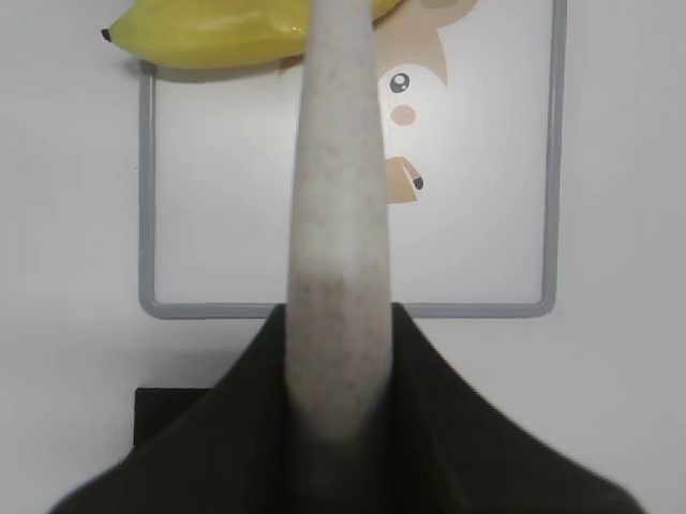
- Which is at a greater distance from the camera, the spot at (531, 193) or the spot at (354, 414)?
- The spot at (531, 193)
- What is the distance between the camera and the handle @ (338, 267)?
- 8.4 cm
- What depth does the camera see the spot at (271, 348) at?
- 9.6 cm
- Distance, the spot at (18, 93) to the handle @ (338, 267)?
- 25.5 cm
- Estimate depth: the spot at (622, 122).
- 28.6 cm
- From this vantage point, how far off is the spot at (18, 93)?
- 26.5 cm
